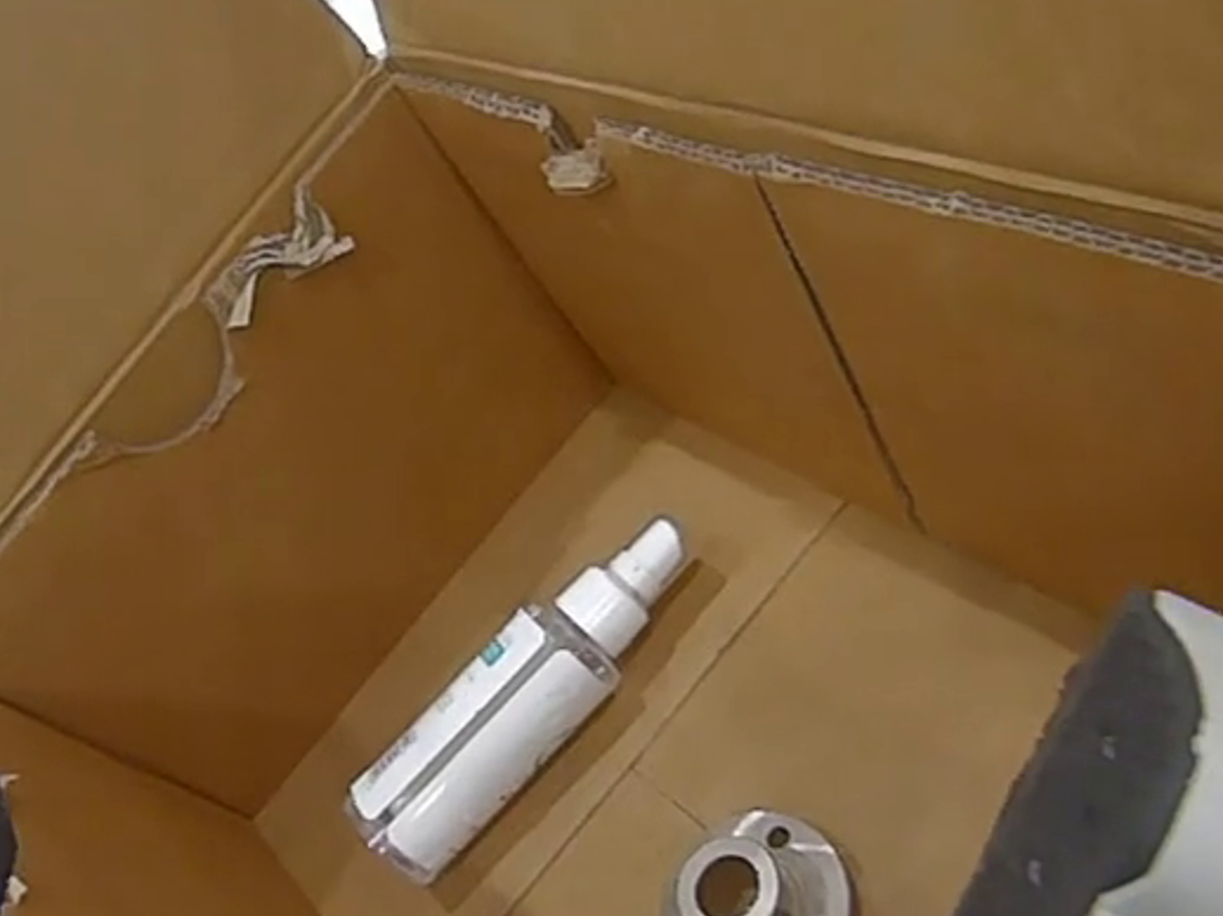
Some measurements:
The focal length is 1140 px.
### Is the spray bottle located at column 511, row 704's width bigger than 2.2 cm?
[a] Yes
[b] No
a

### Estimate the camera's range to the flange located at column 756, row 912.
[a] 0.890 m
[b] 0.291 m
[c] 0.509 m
b

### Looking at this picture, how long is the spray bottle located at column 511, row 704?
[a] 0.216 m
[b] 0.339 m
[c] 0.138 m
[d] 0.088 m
c

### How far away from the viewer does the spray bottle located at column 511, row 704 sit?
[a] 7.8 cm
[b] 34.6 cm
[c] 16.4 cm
b

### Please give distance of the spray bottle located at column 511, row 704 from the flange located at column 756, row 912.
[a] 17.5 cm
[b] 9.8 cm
b

